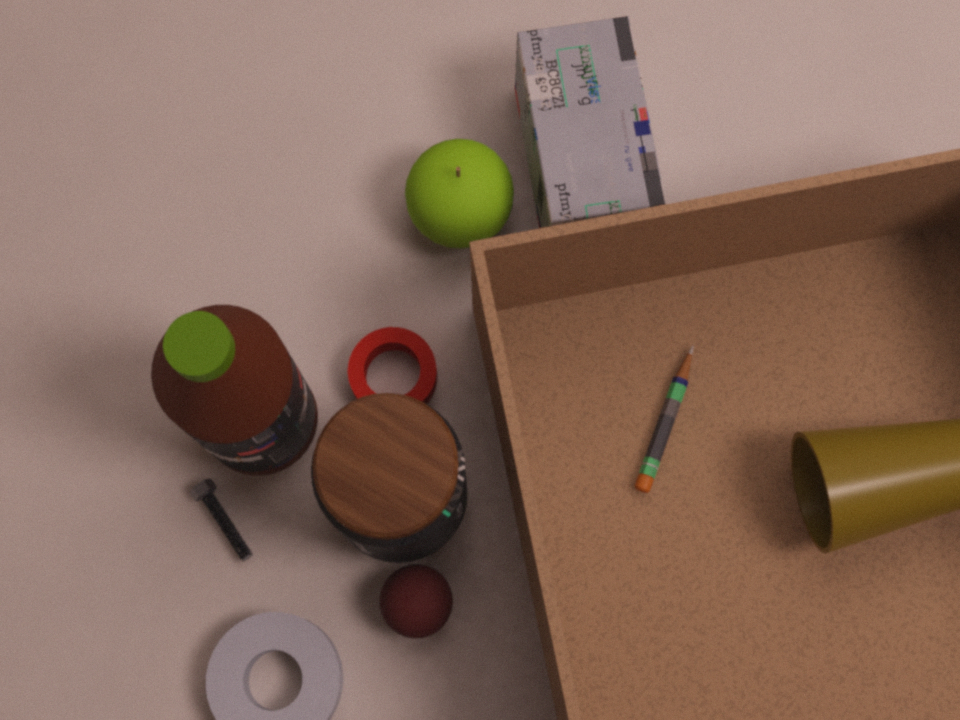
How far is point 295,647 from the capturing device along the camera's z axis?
72.8 centimetres

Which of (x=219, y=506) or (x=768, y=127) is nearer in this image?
(x=219, y=506)

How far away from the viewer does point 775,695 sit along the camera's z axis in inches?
29.01

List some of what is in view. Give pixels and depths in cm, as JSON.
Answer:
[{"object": "bolt", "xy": [221, 516], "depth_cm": 75.5}]

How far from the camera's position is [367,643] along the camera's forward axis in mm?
747

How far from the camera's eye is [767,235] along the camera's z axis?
2.455 feet

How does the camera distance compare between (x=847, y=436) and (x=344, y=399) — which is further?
(x=344, y=399)

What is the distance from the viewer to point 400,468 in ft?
2.153

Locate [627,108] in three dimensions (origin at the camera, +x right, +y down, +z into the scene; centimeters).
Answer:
(8.1, -13.7, 73.9)

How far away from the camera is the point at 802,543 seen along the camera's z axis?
0.756 m

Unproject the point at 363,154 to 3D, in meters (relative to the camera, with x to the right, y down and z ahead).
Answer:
(-0.070, -0.124, 0.815)

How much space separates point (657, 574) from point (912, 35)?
0.368m

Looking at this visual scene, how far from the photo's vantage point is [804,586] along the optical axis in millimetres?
750

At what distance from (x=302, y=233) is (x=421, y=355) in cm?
10.9

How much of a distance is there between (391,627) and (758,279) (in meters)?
0.291

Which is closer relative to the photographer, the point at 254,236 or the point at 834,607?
the point at 834,607

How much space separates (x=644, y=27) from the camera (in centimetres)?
83.4

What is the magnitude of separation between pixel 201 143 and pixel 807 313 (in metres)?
0.374
